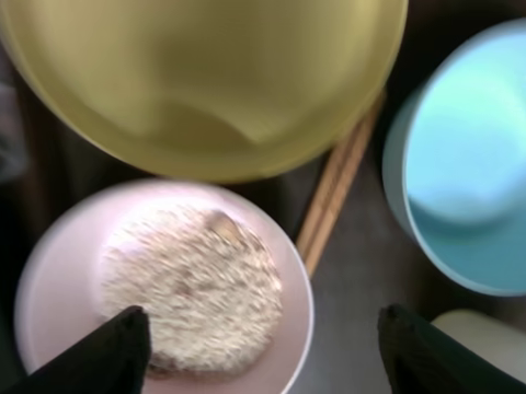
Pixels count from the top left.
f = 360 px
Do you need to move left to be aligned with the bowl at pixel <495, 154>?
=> Nope
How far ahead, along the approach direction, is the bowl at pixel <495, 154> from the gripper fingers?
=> Approximately 4.9 inches
